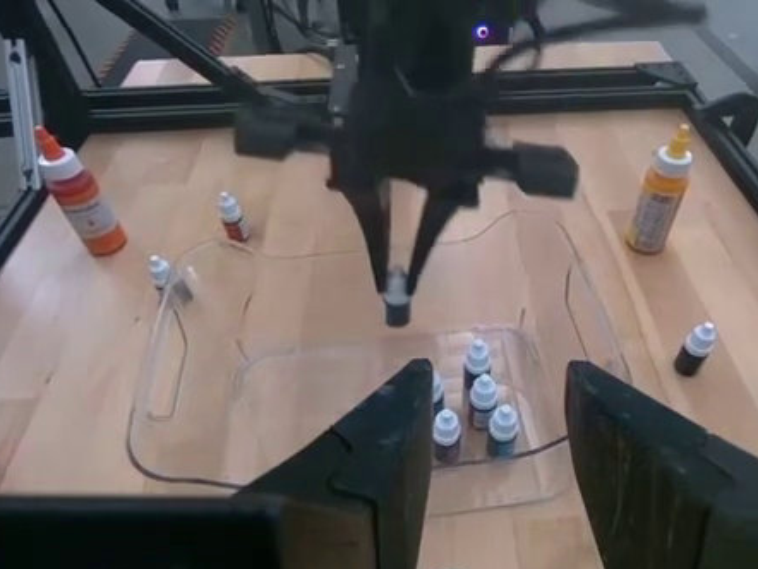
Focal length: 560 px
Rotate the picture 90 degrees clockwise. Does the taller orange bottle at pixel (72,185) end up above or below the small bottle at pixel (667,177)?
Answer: above
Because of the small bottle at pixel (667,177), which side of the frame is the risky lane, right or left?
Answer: right
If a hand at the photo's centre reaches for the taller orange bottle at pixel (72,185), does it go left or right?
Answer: left
